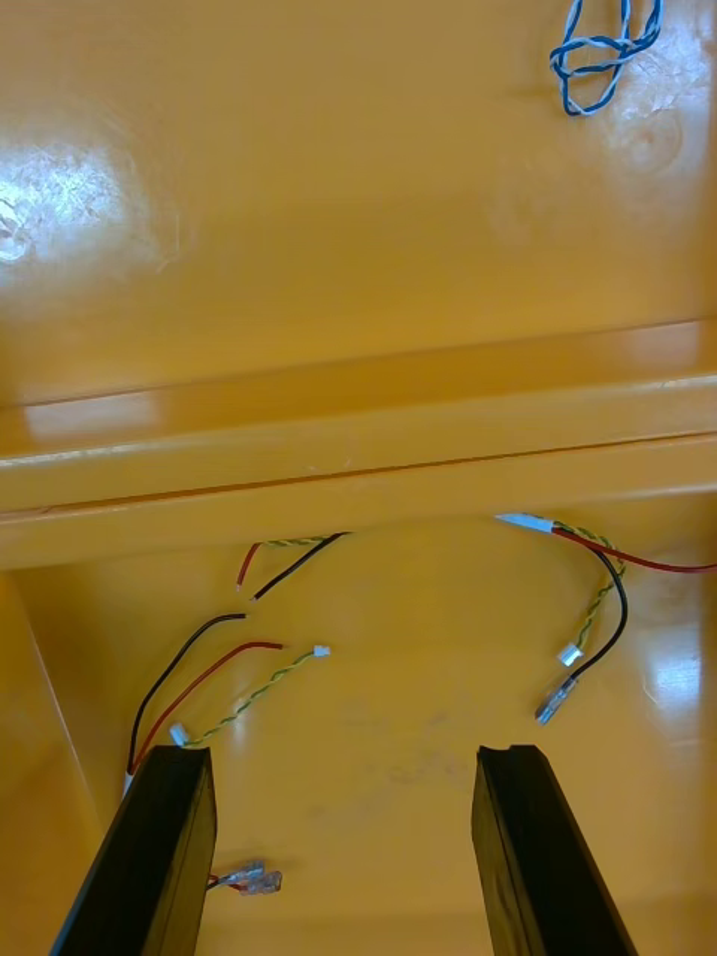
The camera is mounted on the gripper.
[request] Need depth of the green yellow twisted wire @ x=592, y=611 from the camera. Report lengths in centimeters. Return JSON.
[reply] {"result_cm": 22.7}
